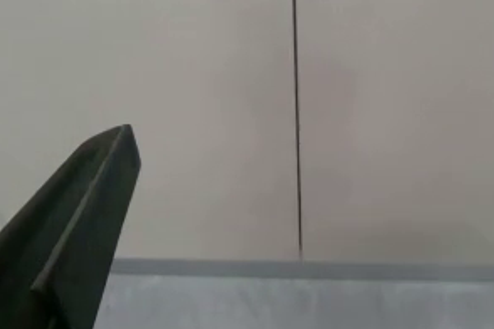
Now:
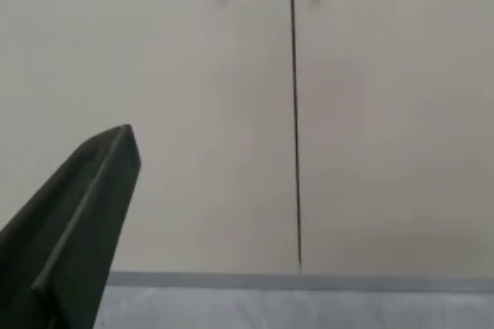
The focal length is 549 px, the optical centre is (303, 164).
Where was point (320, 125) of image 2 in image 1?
[320, 113]
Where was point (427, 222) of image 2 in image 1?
[425, 209]
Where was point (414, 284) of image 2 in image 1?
[412, 273]
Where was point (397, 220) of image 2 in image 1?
[395, 208]
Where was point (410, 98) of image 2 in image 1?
[408, 86]
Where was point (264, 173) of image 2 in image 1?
[266, 161]
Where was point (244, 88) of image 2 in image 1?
[247, 76]
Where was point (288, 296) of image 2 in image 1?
[289, 285]
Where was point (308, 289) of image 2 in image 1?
[308, 279]
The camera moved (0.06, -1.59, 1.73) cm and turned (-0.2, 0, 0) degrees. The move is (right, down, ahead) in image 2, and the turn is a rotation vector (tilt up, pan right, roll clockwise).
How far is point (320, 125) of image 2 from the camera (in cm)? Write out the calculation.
Same point in image 1: (320, 113)
Lens distortion: small
Without the rotation = (320, 113) rotated by (0.2, 0, 0) degrees = (320, 111)
Disparity in y = 111 - 125 = -14 px
Pixels from centre = 111 - 164 = -53 px
Depth = (focal length * move down - pixels from centre * move ahead) / disparity = (549 * (-1.59) - (-53) * 1.73) / (-14) = (-872.91 - (-91.69)) / (-14) = -781.22 / (-14) = 55.8 cm
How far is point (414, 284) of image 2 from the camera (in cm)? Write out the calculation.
Same point in image 1: (412, 273)
Lens distortion: small
Without the rotation = (412, 273) rotated by (0.2, 0, 0) degrees = (412, 271)
Disparity in y = 271 - 284 = -13 px
Pixels from centre = 271 - 164 = 107 px
Depth = (focal length * move down - pixels from centre * move ahead) / disparity = (549 * (-1.59) - 107 * 1.73) / (-13) = (-872.91 - 185.11) / (-13) = -1058.02 / (-13) = 81.4 cm
